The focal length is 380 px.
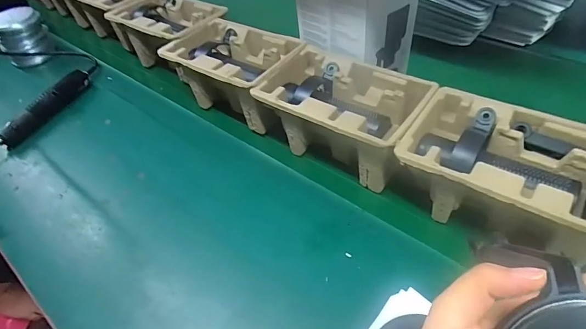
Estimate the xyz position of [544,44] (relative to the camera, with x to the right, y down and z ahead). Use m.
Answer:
(0.483, -0.230, 0.728)

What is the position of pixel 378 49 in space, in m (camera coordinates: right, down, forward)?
(0.134, -0.180, 0.592)

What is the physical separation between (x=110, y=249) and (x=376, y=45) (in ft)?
1.580

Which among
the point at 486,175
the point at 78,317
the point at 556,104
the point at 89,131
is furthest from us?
the point at 556,104

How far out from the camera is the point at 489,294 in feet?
0.609

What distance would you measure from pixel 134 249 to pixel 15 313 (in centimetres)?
84.4

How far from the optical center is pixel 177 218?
505 mm

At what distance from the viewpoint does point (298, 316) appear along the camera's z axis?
41.6 centimetres

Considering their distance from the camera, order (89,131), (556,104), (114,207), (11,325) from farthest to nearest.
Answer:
(11,325) > (556,104) > (89,131) > (114,207)

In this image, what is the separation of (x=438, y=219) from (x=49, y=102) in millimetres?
703

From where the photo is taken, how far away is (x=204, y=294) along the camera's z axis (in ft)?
1.449

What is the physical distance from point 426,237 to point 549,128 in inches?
7.62

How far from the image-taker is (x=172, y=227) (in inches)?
19.54

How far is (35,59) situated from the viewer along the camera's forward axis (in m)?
0.867

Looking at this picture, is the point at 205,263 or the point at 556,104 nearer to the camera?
the point at 205,263

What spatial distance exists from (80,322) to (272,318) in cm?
22.5

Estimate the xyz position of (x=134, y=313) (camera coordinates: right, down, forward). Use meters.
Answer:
(-0.183, 0.173, 0.439)

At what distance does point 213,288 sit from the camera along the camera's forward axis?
44.5 cm

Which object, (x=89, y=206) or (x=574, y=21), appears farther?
(x=574, y=21)

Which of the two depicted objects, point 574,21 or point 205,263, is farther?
point 574,21

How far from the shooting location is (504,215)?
450mm

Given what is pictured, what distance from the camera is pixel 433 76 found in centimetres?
83.9
